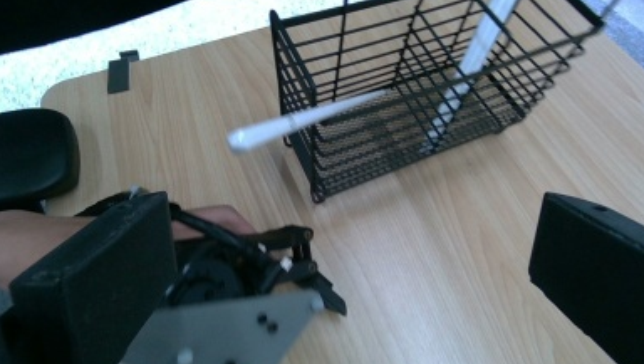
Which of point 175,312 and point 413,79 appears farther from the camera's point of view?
point 413,79

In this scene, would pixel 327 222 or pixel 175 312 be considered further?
pixel 327 222

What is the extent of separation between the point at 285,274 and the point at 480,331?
15.3 cm

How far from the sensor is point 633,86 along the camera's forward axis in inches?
14.91

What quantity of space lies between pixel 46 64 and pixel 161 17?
431 millimetres

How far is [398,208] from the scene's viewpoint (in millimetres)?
310

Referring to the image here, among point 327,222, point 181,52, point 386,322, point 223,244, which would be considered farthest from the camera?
point 181,52

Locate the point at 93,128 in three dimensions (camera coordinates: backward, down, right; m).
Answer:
(-0.345, -0.051, -0.220)

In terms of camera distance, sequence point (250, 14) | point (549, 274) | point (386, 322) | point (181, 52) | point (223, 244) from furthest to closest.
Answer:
point (250, 14) → point (181, 52) → point (386, 322) → point (223, 244) → point (549, 274)

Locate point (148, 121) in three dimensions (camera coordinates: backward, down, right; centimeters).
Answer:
(-35.0, -5.8, -16.8)

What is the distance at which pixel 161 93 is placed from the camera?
36.7 cm

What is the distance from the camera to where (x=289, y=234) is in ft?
0.767

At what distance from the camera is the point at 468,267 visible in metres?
0.286

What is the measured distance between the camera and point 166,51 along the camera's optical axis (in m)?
1.278

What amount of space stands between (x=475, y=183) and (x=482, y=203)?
19mm

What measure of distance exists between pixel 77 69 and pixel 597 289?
153.0 centimetres

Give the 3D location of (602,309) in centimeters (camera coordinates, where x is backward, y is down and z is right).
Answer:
(-7.2, 2.5, 5.5)

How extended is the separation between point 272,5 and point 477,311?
1379 mm

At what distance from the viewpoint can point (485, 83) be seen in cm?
37.5

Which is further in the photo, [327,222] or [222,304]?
[327,222]

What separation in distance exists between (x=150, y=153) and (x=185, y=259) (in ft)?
0.690

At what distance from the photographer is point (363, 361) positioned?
0.254m

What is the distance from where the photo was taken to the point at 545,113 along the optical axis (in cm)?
36.1
